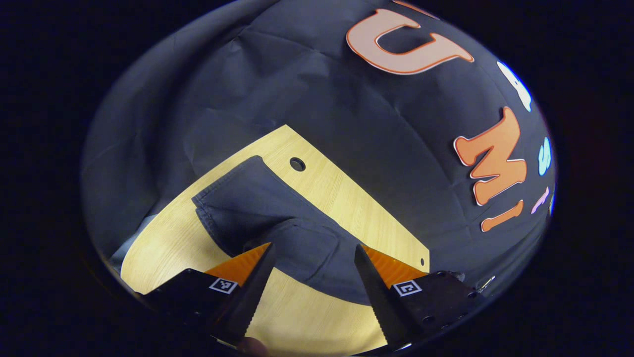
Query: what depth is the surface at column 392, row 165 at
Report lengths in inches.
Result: About 21.3 in
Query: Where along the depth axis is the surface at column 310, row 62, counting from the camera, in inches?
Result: About 15.3 in
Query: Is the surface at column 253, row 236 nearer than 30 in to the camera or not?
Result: Yes
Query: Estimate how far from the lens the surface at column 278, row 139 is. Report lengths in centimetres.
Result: About 54.6 cm
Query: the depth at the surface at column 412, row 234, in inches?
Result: About 29.6 in
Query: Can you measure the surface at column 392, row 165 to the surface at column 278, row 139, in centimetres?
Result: About 43.5 cm
